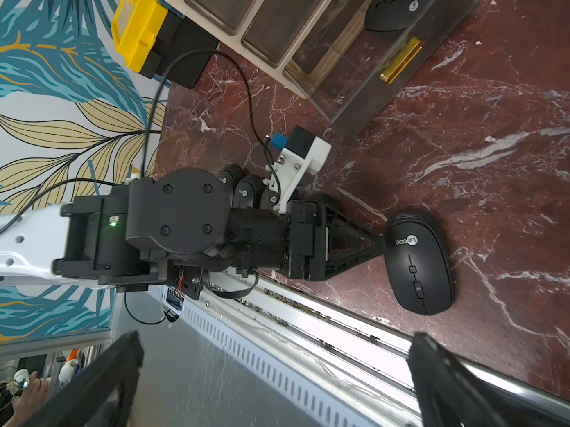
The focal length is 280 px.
Query: What's the distance between the gripper's fingertips and the dark grey mouse @ [417, 261]? Tell me briefly.
Result: Approximately 9.0 in.
Query: The mice @ [401, 6] relative to the end effector axis, up/down, as seen from the wrist camera? Tell me briefly.
Result: Move 4.8 in up.
Query: The mice @ [401, 6] sideways from the fingers: how far? Tell me briefly.
Result: 5.6 in right, more or less.
Query: if the hand moves 5 in straight ahead, does it still fall short of the mice @ [401, 6]
(yes/no)
Result: Yes
Query: How far must I push the gripper forward so the fingertips line up with the aluminium rail @ [311, 321]? Tell me briefly.
Result: That'd be 7.7 in.
Query: Sideways move to line up with the aluminium rail @ [311, 321], please. Tell me briefly.
Result: 2.0 in right, more or less.
